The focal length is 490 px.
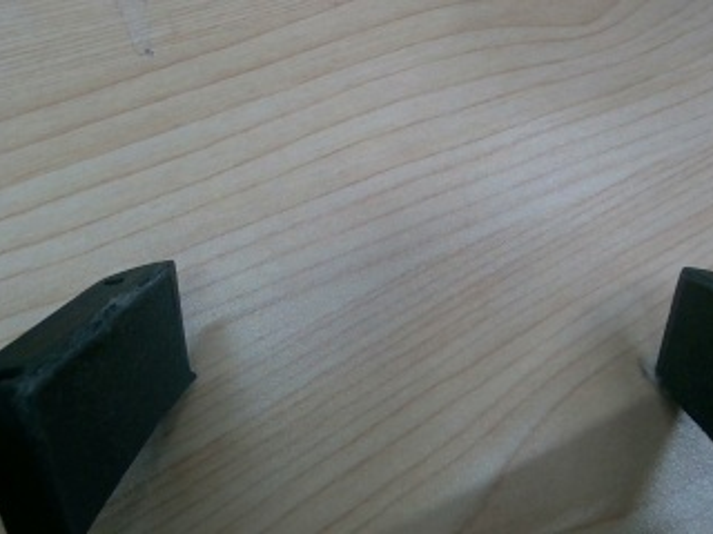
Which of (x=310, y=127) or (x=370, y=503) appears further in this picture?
(x=310, y=127)

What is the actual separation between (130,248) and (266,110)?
4.8 centimetres

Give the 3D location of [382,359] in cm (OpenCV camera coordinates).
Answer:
(0.5, 1.9, 9.9)

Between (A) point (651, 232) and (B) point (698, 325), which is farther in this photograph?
(A) point (651, 232)

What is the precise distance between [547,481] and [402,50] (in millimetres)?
112

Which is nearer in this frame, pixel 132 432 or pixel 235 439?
pixel 132 432

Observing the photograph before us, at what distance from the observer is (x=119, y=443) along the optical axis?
0.067m

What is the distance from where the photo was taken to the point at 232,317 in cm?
10.3

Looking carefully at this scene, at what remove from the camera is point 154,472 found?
91mm

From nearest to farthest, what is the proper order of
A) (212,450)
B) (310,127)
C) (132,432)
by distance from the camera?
(132,432)
(212,450)
(310,127)

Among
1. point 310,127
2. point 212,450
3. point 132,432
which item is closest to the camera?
point 132,432

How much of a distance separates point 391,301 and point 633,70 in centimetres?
9.5

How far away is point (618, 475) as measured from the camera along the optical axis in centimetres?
8.9

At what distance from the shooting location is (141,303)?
72 mm

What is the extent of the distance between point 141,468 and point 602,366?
93mm

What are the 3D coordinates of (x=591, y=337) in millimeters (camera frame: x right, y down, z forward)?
(50, 15, 100)

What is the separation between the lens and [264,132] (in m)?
0.122

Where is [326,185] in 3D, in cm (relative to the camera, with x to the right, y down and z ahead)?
(-0.7, -1.9, 11.6)

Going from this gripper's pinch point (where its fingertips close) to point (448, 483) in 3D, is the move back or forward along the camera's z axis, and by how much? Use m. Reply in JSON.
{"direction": "back", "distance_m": 0.024}

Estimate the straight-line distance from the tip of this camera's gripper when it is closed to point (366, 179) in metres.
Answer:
0.031

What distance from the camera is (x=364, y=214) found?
11.2cm

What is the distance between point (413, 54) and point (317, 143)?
0.129 feet

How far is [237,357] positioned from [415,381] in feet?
0.120

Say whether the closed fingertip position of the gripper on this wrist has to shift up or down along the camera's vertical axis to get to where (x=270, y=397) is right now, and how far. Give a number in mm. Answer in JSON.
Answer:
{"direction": "down", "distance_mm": 18}

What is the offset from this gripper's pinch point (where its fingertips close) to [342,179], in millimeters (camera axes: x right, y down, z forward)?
(-18, -29, 3)

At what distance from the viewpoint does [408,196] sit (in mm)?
114

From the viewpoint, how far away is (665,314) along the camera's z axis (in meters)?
0.101
